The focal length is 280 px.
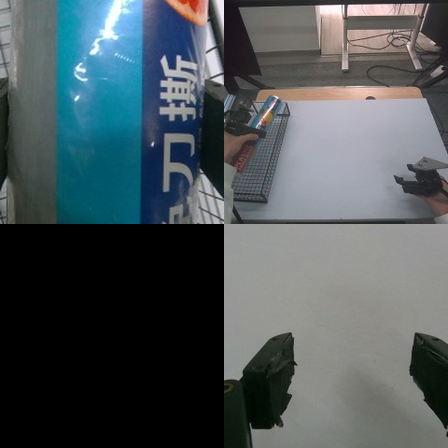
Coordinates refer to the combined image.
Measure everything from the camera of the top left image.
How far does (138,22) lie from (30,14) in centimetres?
3.1

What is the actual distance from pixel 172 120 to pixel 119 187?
2.3 cm

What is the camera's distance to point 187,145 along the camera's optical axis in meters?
0.081

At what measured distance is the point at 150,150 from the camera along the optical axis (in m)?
0.074

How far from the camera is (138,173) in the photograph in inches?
2.86

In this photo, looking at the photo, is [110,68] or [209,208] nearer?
[110,68]

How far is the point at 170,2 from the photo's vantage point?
0.076 metres

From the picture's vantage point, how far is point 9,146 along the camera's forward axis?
0.288 feet

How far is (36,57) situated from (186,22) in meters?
0.042

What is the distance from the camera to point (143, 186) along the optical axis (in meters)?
0.073

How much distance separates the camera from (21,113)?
0.080 m

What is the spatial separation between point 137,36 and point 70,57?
0.018m

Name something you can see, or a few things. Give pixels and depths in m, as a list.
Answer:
- tube [104,136]: 0.071 m

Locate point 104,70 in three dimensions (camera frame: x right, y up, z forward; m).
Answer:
(-0.002, 0.010, 0.072)

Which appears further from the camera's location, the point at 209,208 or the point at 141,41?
the point at 209,208

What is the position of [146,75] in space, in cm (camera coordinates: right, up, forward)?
(0.9, 1.0, 7.4)

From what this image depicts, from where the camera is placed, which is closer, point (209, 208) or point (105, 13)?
point (105, 13)

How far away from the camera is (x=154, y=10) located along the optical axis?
0.074 metres
